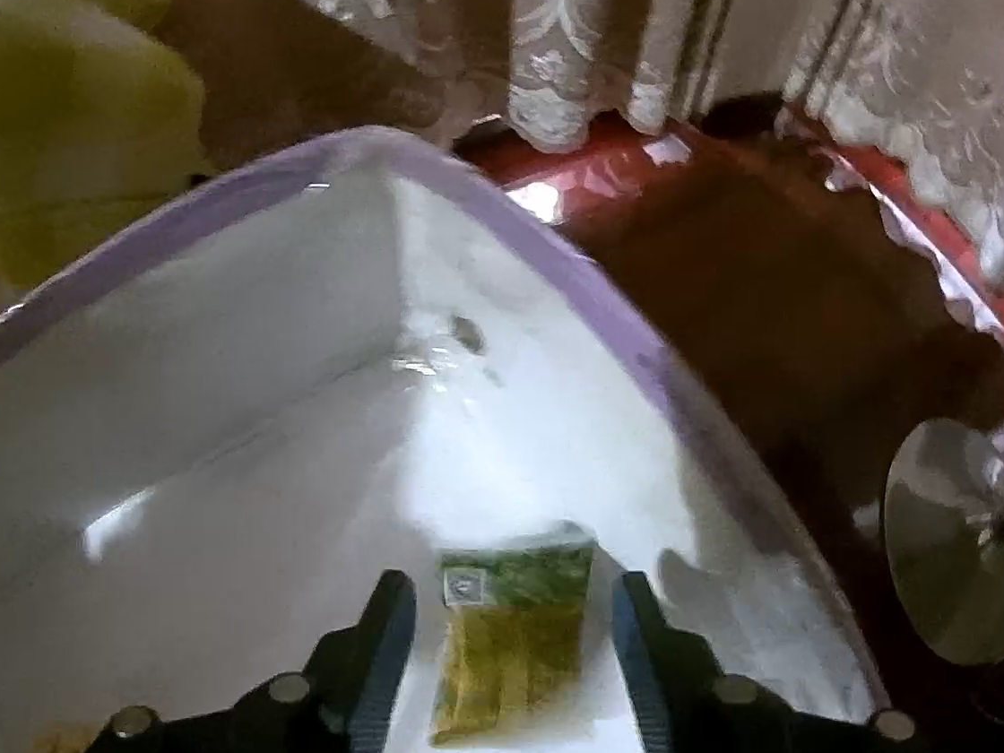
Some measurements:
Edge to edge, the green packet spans 1.8 inches.
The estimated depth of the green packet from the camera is 7.4 inches.
